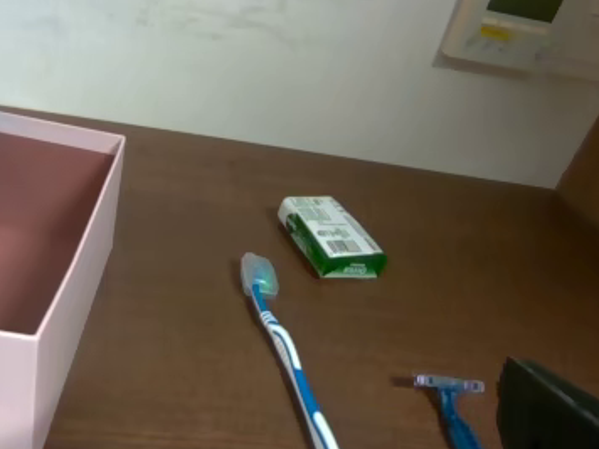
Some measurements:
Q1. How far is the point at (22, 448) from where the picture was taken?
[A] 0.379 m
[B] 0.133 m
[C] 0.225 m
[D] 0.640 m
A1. [C] 0.225 m

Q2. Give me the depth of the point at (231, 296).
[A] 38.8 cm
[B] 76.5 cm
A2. [A] 38.8 cm

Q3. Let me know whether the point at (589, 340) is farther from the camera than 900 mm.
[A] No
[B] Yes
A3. [A] No

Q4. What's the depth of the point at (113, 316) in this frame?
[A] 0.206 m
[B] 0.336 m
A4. [B] 0.336 m

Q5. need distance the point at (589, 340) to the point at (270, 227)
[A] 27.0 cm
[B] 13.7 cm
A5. [A] 27.0 cm

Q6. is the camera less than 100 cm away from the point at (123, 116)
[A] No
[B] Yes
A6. [B] Yes

